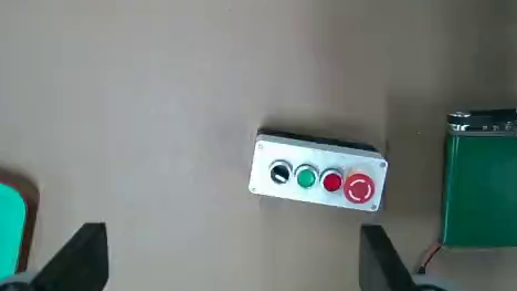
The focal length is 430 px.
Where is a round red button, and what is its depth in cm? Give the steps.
Pixel: (359, 188)
Endpoints: (344, 188), (375, 188)
Size in the image = 375 - 344 = 31 px
True size ~ 3.8 cm
Depth = focal length * true size / size in the image = 430 * 3.8 / 31 = 52.7 cm
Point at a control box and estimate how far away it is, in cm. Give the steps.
Pixel: (339, 174)
Endpoints: (253, 161), (384, 180)
Size in the image = sqrt((384 - 253)**2 + (180 - 161)**2) = 132 px
True size ~ 16.9 cm
Depth = focal length * true size / size in the image = 430 * 16.9 / 132 = 55.1 cm
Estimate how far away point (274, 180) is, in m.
0.531
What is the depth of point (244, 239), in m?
0.634
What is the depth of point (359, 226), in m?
0.628
